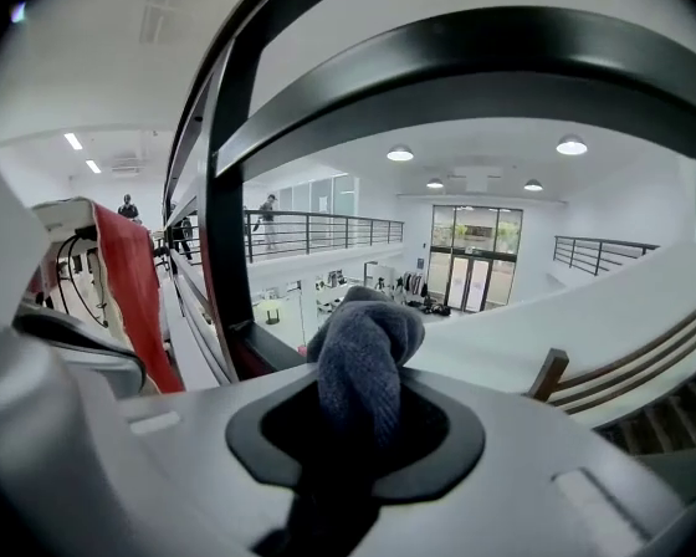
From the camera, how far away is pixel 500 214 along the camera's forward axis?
5.35m

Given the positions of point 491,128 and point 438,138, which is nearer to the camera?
point 491,128

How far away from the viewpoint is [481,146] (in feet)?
11.62

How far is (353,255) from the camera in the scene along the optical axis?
4.73 metres

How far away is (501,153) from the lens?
3488 millimetres

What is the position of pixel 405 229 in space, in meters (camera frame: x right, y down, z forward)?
(2.410, -2.061, 7.493)

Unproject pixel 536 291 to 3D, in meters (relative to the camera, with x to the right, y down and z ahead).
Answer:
(6.655, 0.525, 4.880)

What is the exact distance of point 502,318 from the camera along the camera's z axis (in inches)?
46.29

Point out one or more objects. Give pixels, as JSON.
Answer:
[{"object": "dark grey-blue cloth", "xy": [364, 351]}]

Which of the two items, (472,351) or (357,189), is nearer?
(472,351)

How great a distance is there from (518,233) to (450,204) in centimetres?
278.2

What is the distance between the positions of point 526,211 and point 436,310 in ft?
16.52

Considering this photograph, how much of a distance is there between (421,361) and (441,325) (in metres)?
0.45

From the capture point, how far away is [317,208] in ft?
19.95

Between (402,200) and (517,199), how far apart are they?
4423mm

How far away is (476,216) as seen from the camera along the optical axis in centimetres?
592.9

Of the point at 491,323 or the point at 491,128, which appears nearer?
the point at 491,323

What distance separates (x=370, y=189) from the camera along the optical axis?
18.206 feet
